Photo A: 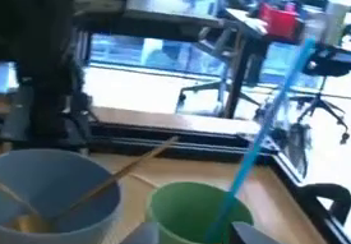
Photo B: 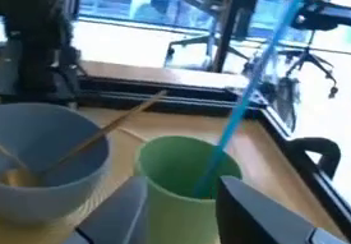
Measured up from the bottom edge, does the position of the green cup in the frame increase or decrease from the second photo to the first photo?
decrease
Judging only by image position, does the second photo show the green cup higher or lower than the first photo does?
higher
